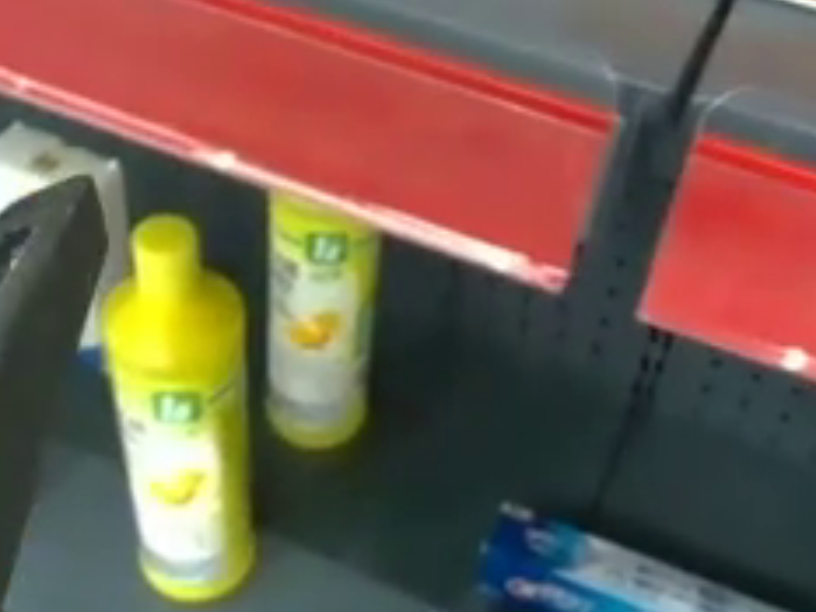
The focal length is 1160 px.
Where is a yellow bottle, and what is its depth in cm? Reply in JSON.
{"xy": [173, 319], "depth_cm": 47.2}
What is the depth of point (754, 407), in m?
0.693
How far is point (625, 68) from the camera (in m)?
0.248
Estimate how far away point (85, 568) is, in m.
0.604
